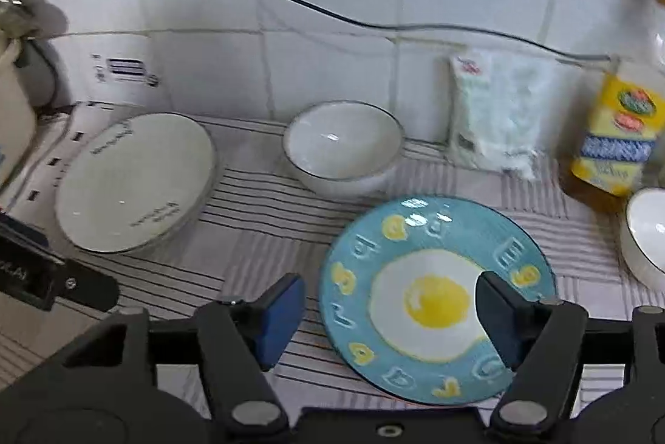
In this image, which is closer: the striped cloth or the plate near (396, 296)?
plate
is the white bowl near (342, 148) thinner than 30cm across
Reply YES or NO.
YES
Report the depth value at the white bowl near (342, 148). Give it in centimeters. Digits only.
49.4
